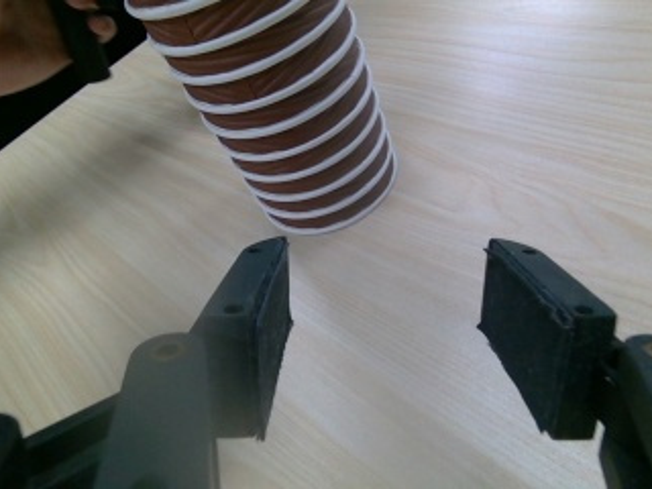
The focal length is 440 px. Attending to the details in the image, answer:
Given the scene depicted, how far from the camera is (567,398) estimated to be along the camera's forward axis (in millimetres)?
73

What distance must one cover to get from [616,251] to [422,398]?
0.105 m

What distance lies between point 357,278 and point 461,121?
4.84 inches

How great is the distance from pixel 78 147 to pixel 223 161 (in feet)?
0.618

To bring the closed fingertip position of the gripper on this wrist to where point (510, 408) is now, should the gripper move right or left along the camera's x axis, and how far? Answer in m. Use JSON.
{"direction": "right", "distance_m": 0.055}

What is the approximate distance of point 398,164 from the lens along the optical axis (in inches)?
10.42

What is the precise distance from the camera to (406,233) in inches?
9.08

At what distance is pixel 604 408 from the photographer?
2.74 inches

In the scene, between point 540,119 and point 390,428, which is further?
point 540,119

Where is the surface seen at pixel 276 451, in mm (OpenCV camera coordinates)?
(-21, 86, 185)

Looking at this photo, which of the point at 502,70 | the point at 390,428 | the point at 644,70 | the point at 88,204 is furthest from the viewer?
the point at 88,204

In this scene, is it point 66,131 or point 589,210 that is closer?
point 589,210

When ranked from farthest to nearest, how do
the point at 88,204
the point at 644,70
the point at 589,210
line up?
the point at 88,204 → the point at 644,70 → the point at 589,210

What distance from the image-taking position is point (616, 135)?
22.2cm

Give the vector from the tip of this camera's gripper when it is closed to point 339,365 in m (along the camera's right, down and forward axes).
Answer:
(-0.008, 0.048, 0.087)

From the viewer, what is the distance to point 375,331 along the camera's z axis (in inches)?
7.97

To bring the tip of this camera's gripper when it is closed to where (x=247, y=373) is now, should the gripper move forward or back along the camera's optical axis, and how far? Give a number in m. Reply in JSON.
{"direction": "back", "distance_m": 0.036}

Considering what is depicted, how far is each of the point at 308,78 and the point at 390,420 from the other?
0.143 metres

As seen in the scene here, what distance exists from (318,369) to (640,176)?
0.582 ft

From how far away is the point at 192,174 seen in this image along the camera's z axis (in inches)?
13.13

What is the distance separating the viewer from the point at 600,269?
0.183m

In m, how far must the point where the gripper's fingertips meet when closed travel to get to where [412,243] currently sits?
0.118

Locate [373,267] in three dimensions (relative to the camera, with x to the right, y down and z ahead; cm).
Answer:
(2.5, 1.2, 22.5)

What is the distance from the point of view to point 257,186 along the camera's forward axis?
238mm

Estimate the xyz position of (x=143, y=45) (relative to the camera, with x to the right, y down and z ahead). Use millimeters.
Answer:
(-217, -237, 536)

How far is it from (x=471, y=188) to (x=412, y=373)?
0.348ft

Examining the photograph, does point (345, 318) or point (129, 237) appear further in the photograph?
point (129, 237)
